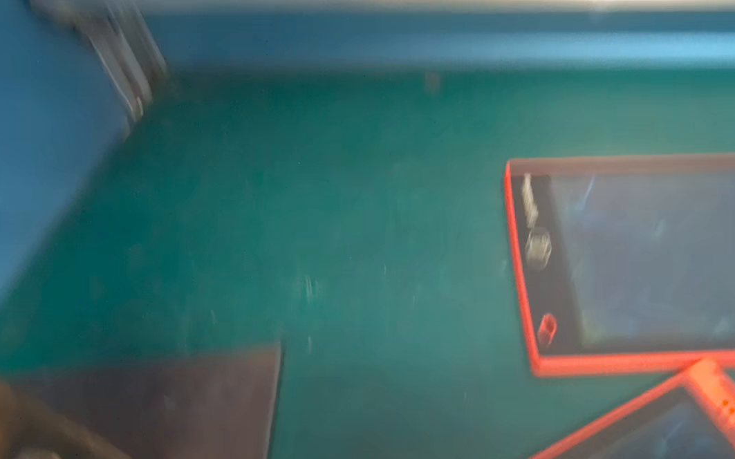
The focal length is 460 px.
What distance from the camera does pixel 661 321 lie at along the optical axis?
209mm

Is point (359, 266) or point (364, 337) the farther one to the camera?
point (359, 266)

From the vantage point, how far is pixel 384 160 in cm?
32.6

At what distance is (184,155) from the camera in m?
0.365

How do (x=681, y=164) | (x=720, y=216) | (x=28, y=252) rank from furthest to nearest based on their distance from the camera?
(x=28, y=252)
(x=681, y=164)
(x=720, y=216)

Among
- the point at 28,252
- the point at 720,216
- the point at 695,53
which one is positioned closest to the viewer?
the point at 720,216

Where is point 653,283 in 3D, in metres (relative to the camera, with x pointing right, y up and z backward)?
(0.153, -0.028, -0.223)

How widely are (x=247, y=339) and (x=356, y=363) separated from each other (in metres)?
0.059

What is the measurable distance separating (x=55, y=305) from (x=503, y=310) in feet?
0.789

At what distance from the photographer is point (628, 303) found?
0.219m

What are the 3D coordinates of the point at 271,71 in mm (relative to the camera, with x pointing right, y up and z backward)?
(-77, 125, -426)

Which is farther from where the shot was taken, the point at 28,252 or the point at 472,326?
the point at 28,252

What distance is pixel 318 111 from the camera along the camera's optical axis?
37.6cm

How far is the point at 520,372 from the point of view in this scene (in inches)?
8.27

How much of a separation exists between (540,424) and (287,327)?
0.438 feet

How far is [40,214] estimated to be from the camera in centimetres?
34.8

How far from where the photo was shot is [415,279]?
256 millimetres

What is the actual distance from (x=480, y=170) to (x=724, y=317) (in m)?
0.165

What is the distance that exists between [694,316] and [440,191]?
0.162 meters

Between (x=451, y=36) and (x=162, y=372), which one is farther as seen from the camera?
(x=451, y=36)

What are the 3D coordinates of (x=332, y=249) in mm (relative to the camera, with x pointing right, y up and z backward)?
(-17, -12, -281)

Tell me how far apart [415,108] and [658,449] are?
0.881 feet

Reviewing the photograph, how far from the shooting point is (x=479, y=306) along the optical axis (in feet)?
0.780
